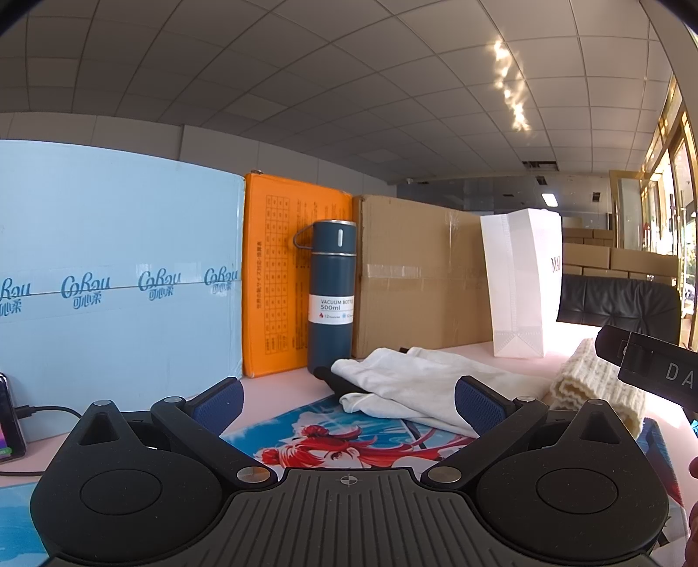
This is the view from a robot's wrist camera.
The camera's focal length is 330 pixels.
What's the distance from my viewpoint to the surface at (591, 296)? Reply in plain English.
From the lens, the surface at (591, 296) is about 142.9 centimeters away.

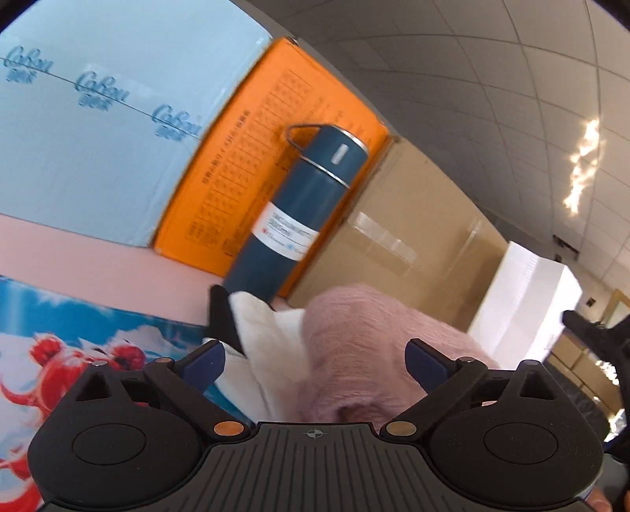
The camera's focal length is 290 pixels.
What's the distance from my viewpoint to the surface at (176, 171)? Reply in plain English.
From the lens, the surface at (176, 171) is about 26.9 centimeters away.

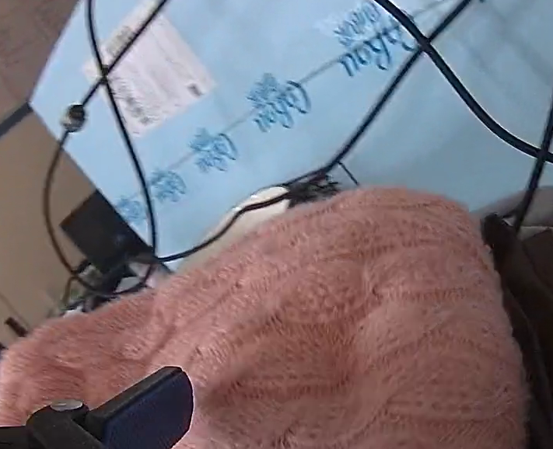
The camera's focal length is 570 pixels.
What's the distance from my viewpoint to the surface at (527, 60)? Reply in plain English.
From the lens, the surface at (527, 60) is about 21.3 centimeters away.

